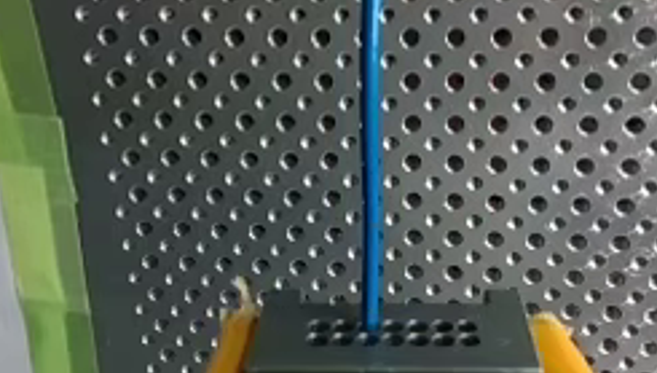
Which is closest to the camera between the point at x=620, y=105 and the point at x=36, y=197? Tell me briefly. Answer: I'd say the point at x=620, y=105.
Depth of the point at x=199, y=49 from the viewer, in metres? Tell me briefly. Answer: It's about 0.379 metres away.
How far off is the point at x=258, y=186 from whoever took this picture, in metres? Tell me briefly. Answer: I'd say 0.404 metres.
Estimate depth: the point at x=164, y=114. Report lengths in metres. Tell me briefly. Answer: I'd say 0.400 metres.
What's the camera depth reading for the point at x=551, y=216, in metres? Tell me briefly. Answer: I'd say 0.382 metres.
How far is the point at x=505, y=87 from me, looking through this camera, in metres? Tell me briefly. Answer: Roughly 0.362 metres from the viewpoint.
